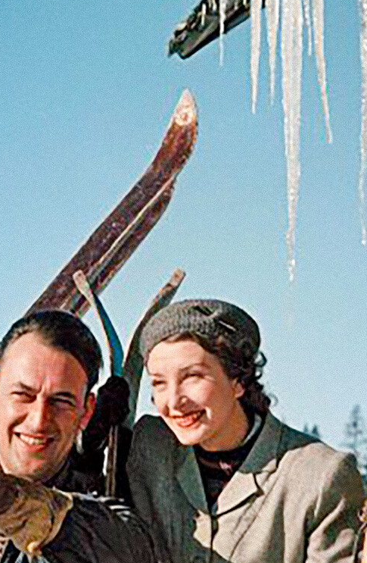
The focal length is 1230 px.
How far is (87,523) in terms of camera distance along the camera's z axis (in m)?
2.47

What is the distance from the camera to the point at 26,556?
103 inches

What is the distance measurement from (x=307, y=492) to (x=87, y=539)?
61 cm

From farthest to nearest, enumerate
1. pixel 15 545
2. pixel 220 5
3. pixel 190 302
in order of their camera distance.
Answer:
1. pixel 220 5
2. pixel 190 302
3. pixel 15 545

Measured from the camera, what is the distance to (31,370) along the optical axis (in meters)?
2.67

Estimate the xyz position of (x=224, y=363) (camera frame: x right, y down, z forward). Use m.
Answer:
(0.10, 0.19, 2.91)

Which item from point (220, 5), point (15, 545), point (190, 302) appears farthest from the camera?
point (220, 5)

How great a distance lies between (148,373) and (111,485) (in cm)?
29

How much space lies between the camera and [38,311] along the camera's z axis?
9.49 ft

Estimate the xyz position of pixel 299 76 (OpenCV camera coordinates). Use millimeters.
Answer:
(323, -570, 3443)

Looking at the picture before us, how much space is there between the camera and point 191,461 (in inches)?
117

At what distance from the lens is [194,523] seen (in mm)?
2931

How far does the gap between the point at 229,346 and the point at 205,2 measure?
117 cm

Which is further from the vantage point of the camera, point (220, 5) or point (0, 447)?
point (220, 5)

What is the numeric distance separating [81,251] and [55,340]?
104cm

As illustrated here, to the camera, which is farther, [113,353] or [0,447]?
[113,353]

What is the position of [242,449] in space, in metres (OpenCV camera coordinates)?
(0.14, 0.41, 2.99)

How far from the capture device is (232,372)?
2927 mm

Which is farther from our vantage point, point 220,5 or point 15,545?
point 220,5

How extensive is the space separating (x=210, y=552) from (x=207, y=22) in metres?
1.57

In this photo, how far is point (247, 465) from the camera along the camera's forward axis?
9.59 feet

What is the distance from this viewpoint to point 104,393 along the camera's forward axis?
310cm

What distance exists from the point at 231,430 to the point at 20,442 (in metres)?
0.57
